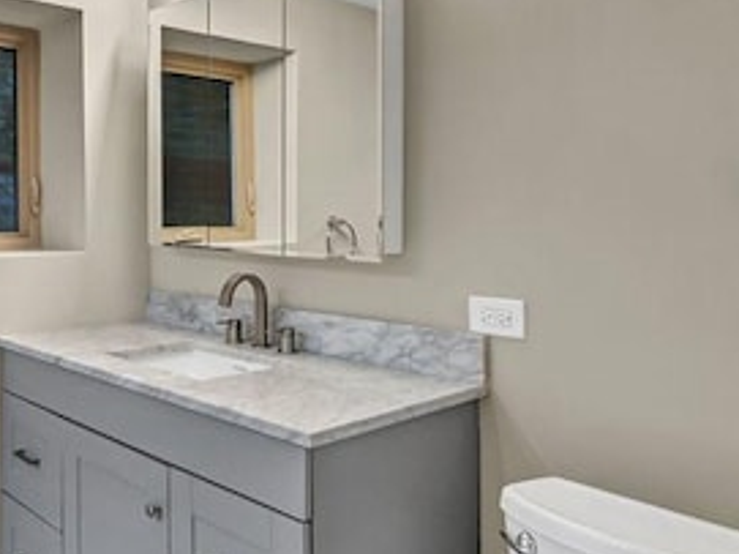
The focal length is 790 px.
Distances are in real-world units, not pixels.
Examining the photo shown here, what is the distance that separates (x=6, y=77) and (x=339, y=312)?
150 centimetres

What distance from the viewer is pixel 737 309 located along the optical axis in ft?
5.36

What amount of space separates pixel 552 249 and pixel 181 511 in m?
1.01

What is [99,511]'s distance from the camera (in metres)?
1.99

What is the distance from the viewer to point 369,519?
5.44 ft

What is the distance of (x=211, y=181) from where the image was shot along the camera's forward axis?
2.49m

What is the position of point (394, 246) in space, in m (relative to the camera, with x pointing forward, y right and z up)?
(2.03, 0.05, 0.08)

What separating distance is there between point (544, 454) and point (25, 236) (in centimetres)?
186

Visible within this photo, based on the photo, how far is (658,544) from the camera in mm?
1452

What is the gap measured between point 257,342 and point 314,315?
0.21m

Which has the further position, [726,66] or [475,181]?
[475,181]

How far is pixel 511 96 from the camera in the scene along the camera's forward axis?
74.4 inches

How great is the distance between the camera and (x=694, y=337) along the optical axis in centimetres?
168

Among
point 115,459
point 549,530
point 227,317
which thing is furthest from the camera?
point 227,317

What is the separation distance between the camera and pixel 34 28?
8.63ft

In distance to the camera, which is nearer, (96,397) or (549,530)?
(549,530)

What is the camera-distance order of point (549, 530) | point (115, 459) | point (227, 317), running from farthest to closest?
1. point (227, 317)
2. point (115, 459)
3. point (549, 530)

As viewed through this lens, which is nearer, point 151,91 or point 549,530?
point 549,530

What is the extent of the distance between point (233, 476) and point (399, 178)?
0.84m

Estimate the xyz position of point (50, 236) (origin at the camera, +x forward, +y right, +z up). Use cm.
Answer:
(267, -114, 14)

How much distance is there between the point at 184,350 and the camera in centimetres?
239

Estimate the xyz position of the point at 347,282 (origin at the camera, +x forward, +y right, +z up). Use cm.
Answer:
(221, -7, -1)

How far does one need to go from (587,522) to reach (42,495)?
149cm
